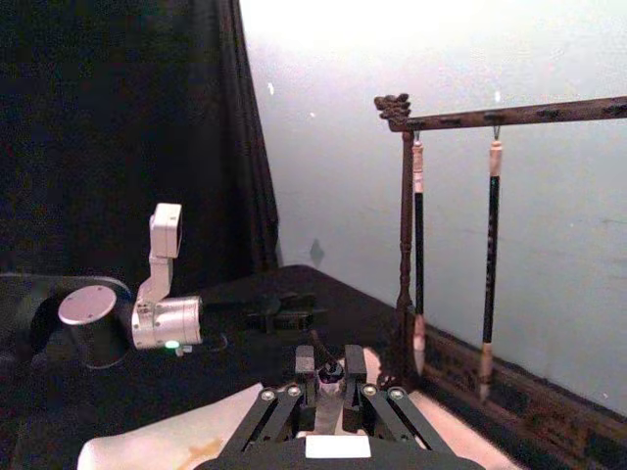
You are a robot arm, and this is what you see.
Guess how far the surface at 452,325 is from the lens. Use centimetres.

approximately 62.6 cm

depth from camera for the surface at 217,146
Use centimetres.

approximately 103.2 cm

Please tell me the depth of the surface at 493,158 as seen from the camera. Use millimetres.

approximately 314 mm

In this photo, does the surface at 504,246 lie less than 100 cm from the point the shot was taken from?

yes

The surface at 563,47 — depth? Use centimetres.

approximately 40.5 cm

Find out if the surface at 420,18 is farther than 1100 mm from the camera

no

